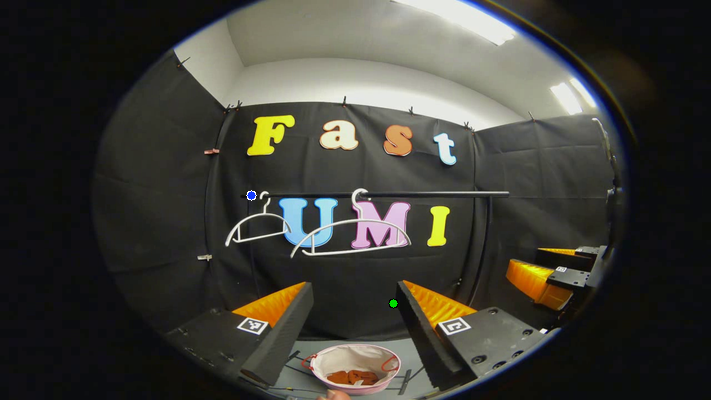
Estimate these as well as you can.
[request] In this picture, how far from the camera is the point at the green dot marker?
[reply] ~1006mm
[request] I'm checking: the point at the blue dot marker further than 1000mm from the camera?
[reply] no
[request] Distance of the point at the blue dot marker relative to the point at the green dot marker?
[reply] ~1129mm
